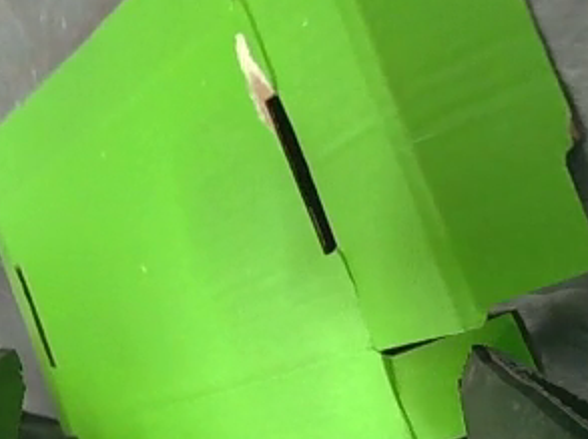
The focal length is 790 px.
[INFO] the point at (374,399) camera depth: 16 cm
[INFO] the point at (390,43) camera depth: 14 cm
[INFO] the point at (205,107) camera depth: 18 cm
